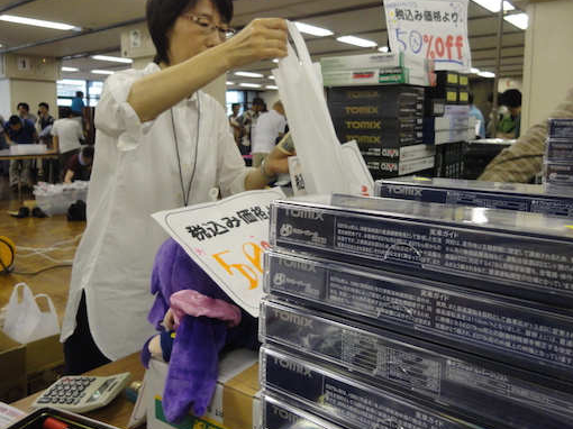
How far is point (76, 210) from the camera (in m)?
5.422
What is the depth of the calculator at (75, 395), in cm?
79.2
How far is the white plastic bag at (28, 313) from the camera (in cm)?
186.0
